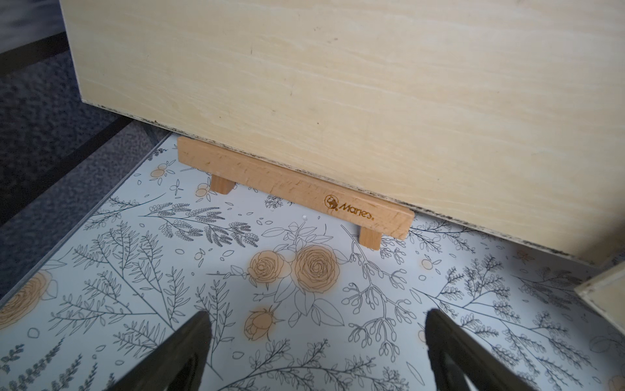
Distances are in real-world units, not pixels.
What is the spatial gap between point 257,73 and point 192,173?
5.42 inches

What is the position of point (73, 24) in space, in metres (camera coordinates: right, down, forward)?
(-0.209, -0.137, 0.189)

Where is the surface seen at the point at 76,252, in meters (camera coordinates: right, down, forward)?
(-0.195, 0.044, 0.178)

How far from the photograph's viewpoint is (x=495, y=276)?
0.623 feet

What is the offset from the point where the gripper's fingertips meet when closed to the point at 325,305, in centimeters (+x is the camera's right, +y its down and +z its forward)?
(0.7, 2.8, 7.1)

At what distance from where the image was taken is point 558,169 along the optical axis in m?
0.130

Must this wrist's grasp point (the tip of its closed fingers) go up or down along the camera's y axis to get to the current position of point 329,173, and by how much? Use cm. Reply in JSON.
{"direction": "up", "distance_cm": 6.5}

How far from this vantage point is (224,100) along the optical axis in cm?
17.4

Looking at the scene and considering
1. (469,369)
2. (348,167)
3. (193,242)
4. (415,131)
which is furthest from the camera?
(193,242)

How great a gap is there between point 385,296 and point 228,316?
0.119 metres

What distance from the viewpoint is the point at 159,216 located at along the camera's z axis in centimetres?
20.4

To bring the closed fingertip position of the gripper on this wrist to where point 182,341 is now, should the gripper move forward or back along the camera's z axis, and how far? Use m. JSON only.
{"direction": "back", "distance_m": 0.017}

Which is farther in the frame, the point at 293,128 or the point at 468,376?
the point at 293,128

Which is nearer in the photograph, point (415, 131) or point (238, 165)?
point (415, 131)

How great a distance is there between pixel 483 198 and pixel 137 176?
0.314 meters

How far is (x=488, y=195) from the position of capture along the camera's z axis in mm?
146

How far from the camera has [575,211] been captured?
136 millimetres

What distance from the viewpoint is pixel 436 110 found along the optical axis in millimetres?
137

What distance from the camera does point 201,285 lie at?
16.9 cm

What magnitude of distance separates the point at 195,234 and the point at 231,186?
5.6cm

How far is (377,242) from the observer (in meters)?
0.194

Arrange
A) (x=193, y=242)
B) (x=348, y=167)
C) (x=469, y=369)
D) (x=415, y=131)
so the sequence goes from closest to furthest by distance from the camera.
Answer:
(x=469, y=369), (x=415, y=131), (x=348, y=167), (x=193, y=242)

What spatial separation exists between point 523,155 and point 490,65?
5.5 cm

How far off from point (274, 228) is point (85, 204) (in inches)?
9.14

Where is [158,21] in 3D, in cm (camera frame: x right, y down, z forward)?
(-12.0, -12.3, 16.7)

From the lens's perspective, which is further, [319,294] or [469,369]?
[319,294]

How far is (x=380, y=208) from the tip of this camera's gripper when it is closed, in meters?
0.083
